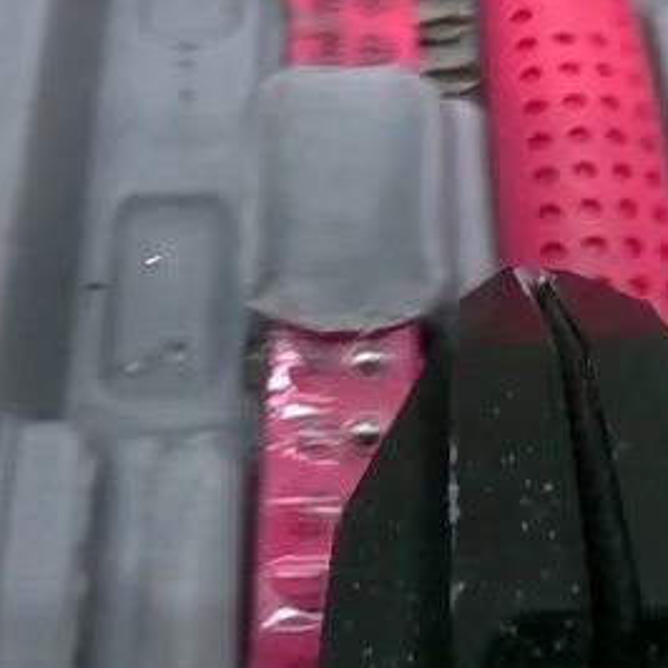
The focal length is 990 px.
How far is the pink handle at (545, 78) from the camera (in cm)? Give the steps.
True span ~ 2.1 cm
Edge pixels: (487, 88), (648, 61)
Span in pixels = sqrt((648 - 487)**2 + (88 - 61)**2) = 163 px
Distance = focal length * true span / span in pixels = 990 * 2.1 / 163 = 12.8 cm
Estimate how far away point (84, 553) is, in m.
0.099
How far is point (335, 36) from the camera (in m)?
0.122
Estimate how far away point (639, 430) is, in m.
0.067
